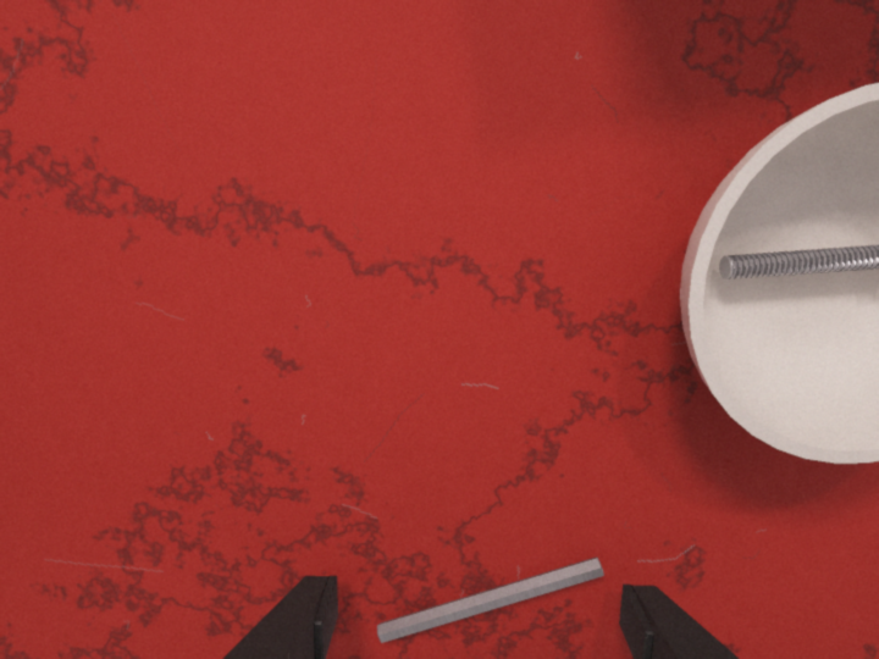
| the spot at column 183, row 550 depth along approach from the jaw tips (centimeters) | 0.6 |
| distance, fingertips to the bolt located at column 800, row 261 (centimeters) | 12.2 |
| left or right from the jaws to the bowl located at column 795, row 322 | right |
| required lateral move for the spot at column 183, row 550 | left |
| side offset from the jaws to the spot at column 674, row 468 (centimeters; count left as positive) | -5.5 |
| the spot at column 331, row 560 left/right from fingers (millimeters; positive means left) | 43 |
